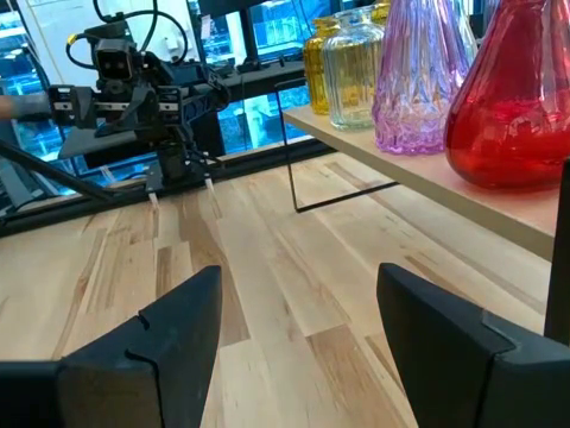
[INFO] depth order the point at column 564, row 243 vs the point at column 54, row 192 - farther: The point at column 54, row 192.
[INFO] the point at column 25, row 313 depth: 0.433 m.
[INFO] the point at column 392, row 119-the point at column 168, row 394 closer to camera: The point at column 168, row 394.
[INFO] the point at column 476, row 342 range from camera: 0.065 m.
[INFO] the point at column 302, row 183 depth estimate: 0.663 m.
